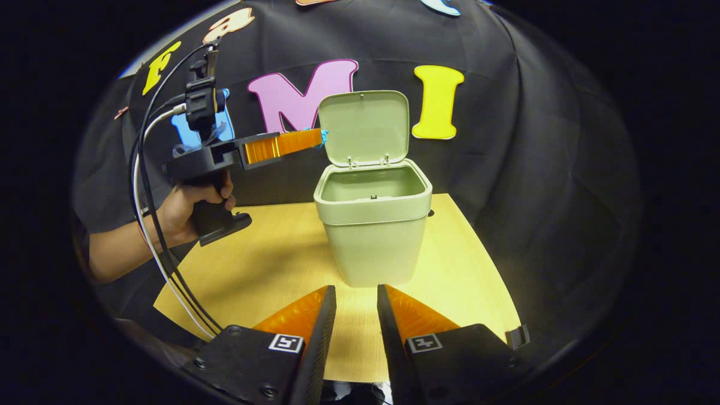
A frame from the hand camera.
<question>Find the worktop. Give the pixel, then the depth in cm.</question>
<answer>x=258, y=267, 49.5 cm</answer>
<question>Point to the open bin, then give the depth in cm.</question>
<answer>x=372, y=224, 31.4 cm</answer>
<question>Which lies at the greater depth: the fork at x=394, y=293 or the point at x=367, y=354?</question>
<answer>Not in this picture.</answer>
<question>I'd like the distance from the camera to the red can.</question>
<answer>No red can in view.</answer>
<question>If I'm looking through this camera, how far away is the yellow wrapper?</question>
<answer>Not found.</answer>
